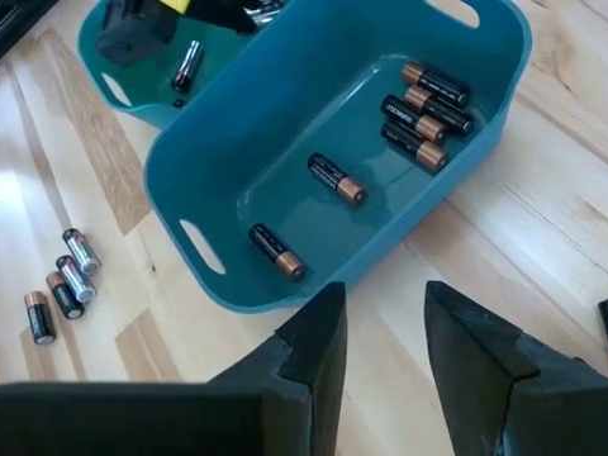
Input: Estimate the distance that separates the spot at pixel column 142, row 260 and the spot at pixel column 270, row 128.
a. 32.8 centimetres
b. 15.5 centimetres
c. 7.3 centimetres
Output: b
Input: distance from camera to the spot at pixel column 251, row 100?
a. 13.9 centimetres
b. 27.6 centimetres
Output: b
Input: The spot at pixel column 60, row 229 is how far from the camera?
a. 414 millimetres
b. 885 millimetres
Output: a
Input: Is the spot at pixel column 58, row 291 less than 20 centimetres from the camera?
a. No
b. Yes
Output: a
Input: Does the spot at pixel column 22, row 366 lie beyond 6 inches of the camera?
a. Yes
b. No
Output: a
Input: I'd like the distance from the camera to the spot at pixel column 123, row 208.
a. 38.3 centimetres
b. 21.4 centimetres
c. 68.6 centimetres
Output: a
